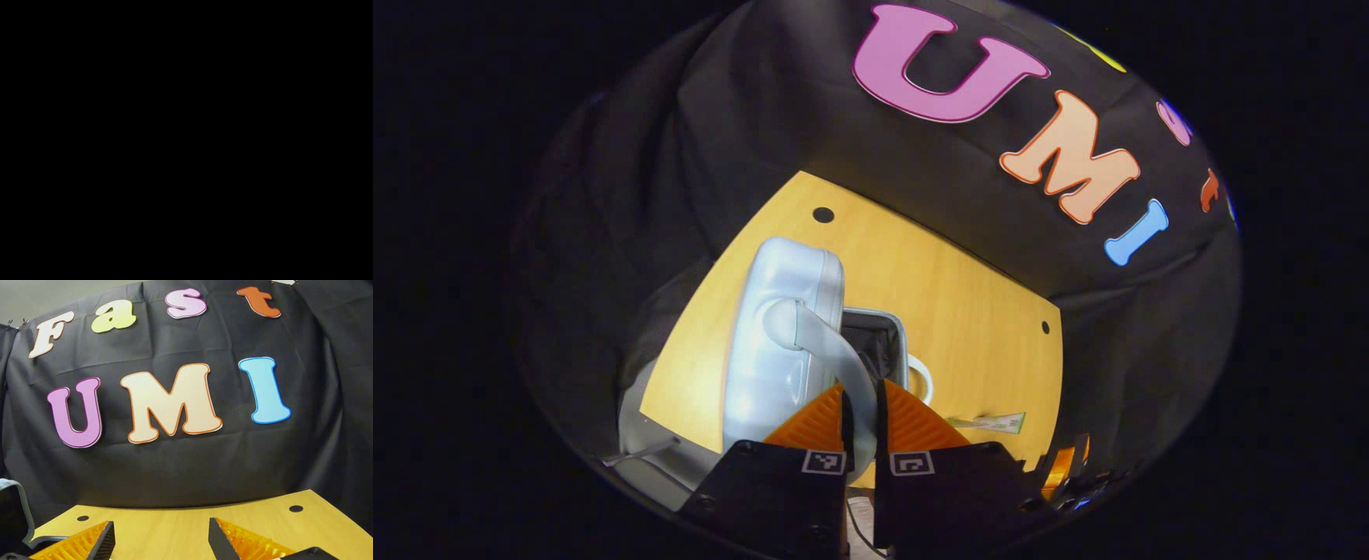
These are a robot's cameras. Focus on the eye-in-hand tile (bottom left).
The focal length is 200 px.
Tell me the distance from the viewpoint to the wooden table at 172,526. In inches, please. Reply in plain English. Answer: The wooden table at 172,526 sits 23 inches from the camera.
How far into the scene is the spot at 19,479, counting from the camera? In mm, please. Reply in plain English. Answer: The spot at 19,479 sits 674 millimeters from the camera.
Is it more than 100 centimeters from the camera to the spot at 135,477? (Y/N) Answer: N
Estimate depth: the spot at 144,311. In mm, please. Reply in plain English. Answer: From where the picture was taken, the spot at 144,311 is about 780 millimeters away.
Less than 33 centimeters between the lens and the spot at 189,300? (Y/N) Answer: N
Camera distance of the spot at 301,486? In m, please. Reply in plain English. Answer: Relative to the camera, the spot at 301,486 sits at a depth of 0.71 meters.
